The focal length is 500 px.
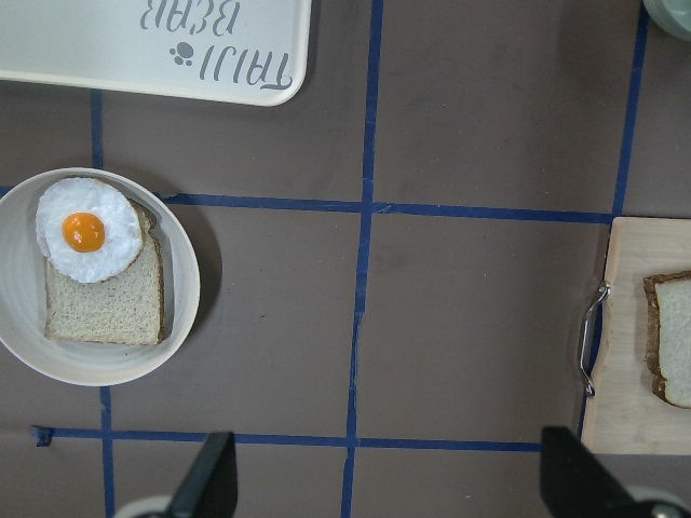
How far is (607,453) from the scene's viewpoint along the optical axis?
51.0cm

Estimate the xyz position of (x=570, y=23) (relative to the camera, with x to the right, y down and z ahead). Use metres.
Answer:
(0.194, -0.206, 0.441)

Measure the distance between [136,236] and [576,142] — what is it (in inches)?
16.03

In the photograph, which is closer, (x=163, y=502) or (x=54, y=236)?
(x=54, y=236)

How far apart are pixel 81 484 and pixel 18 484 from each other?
0.211 ft

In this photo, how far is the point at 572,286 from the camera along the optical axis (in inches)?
19.15

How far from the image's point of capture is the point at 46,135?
446mm

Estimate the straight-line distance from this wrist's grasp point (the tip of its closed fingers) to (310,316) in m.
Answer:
0.328

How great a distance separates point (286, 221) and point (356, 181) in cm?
7.5

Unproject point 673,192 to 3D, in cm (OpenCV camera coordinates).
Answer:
(30.5, -6.0, 47.2)

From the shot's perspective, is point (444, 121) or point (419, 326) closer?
point (444, 121)

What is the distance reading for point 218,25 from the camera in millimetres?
431

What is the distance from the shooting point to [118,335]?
462 mm

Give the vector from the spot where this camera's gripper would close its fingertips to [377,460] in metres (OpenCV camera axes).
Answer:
(0.015, 0.151, 0.354)

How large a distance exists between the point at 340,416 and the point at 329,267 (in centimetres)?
15.4

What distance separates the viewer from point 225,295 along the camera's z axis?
0.478 metres

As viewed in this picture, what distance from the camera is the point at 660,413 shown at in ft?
1.639

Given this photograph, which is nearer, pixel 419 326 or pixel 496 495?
pixel 419 326

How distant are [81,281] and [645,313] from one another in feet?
1.724

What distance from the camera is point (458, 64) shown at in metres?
0.445

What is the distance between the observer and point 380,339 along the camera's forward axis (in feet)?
1.608

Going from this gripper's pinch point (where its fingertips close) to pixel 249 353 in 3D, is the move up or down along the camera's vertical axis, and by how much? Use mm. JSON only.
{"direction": "down", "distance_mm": 36}

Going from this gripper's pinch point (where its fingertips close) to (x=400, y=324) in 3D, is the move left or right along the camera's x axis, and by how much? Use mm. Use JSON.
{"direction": "right", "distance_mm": 36}

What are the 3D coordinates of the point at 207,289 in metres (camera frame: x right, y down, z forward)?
(-0.138, 0.033, 0.477)

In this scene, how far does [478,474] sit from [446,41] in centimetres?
42.8
